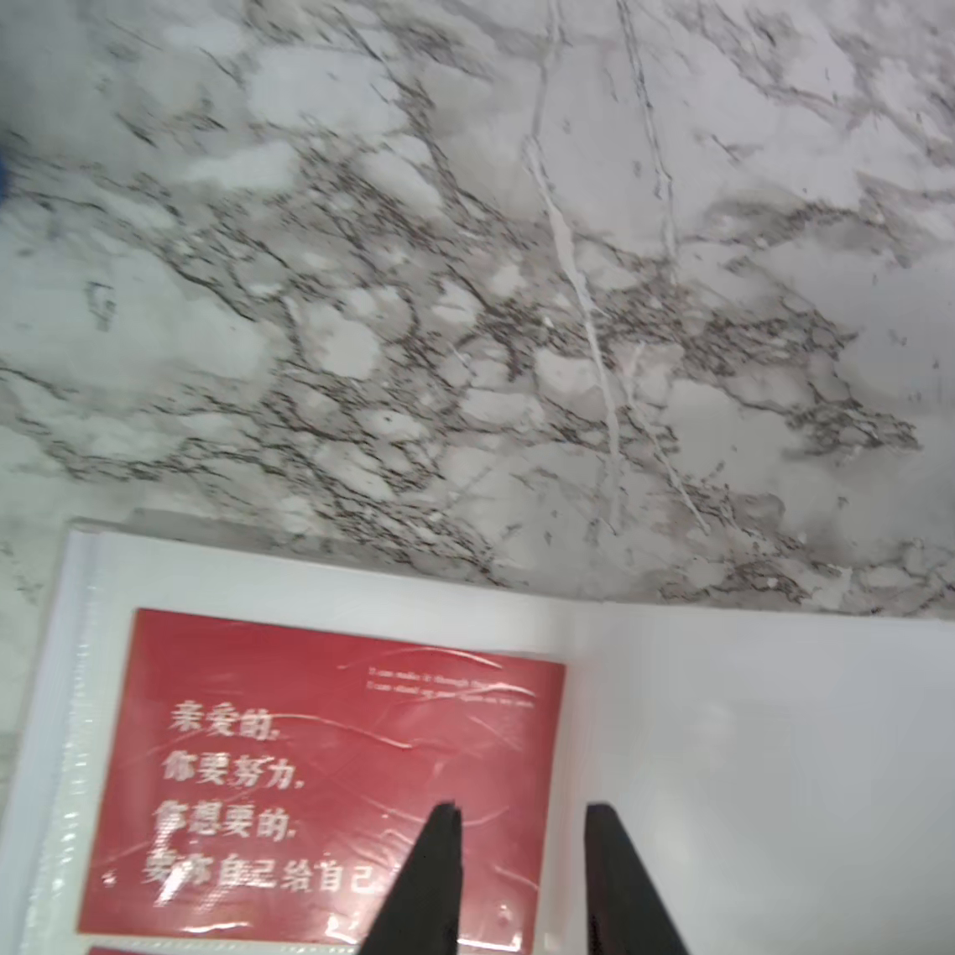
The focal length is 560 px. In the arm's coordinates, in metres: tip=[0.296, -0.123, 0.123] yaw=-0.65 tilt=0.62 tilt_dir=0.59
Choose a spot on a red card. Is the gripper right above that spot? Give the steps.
Red card: at (296, 743)
Where the gripper would land: (449, 706)
Error right in the image ≈ -0.049 m
Error up in the image ≈ -0.008 m
Image right, in the arm's axes = (cos(yaw), sin(yaw)) = (cos(-0.65), sin(-0.65)) = (0.796, -0.605)
Image up, in the arm's axes = (-sin(yaw), cos(yaw)) = (0.605, 0.796)
Move = error right × image right + error up × image up = -0.049 × (0.796, -0.605) + (-0.008) × (0.605, 0.796) = (-0.044, 0.023) m
Goal = tip + move = (0.296, -0.123) + (-0.044, 0.023) = (0.252, -0.100) m
Length of the move = √((-0.044)² + 0.023²) = 0.050 m
Lined up (within 0.02 m)? 0.050 ≥ 0.02, so no
